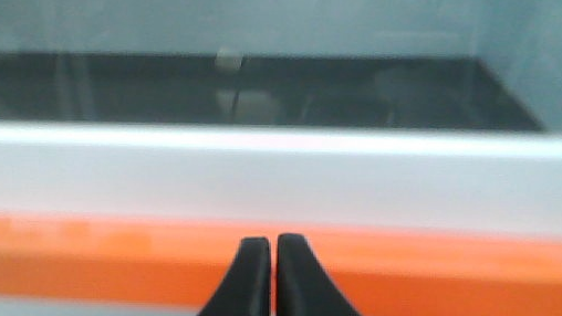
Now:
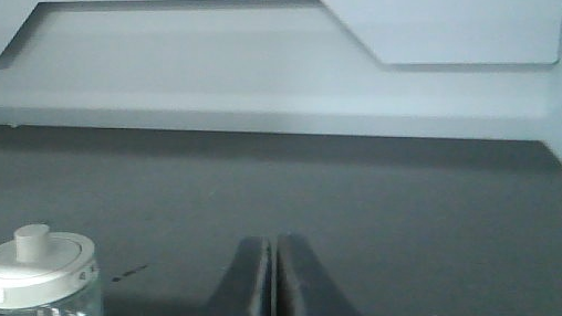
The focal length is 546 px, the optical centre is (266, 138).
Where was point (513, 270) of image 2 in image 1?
hidden
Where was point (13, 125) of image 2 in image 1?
out of view
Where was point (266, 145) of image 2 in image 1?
[197, 70]
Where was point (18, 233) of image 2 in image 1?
out of view
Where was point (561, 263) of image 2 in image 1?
hidden
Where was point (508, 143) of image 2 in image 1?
[441, 62]
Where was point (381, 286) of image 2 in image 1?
hidden
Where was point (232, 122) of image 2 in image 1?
[161, 46]
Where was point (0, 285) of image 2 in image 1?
out of view
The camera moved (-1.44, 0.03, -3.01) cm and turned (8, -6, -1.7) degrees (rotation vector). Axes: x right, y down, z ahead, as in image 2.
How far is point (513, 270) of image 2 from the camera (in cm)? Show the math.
In image 1: hidden, so can't triangulate
Depth by eye ≈ 51.1 cm
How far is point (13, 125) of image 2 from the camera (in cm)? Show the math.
In image 1: out of view, so can't triangulate
Depth by eye ≈ 111.3 cm
